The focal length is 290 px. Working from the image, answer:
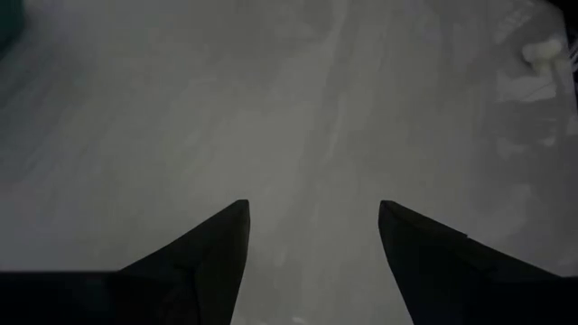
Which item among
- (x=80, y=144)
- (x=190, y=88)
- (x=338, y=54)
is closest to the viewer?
(x=80, y=144)

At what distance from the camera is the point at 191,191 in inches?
7.98

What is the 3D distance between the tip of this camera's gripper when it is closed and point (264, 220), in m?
0.110

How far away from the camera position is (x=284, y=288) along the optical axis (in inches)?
7.96

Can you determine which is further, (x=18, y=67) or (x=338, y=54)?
(x=338, y=54)

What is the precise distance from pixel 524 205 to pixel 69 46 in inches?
17.24

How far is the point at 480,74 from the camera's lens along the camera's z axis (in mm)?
354

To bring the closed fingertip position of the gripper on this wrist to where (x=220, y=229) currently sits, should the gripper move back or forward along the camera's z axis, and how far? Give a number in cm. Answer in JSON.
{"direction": "back", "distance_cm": 3.1}

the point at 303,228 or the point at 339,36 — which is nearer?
the point at 303,228

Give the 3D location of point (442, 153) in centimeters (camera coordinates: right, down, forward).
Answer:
(15.3, -1.2, 29.3)

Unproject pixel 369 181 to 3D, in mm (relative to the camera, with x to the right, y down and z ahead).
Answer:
(68, 14, 255)

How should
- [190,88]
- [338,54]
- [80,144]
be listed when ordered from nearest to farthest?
[80,144] < [190,88] < [338,54]

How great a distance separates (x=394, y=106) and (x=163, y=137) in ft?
0.705

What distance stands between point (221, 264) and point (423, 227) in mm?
56

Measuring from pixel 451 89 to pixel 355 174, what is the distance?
0.570 feet

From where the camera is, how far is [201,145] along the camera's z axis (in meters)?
0.215

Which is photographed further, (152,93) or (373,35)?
(373,35)

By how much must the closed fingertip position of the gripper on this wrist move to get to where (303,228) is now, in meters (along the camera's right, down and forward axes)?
(-0.001, 0.029, 0.111)

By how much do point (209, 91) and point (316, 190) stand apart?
0.115 m

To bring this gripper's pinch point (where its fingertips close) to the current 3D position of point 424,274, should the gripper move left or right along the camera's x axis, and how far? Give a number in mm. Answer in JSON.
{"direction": "right", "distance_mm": 25}

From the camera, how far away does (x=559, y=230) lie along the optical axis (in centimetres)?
31.3

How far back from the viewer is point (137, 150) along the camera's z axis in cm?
19.9

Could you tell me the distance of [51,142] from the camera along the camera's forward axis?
0.602 feet

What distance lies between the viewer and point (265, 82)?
251 millimetres

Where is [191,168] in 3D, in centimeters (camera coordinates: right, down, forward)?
(-7.1, 0.2, 20.8)

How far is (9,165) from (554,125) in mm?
543

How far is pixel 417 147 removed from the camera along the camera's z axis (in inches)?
11.23
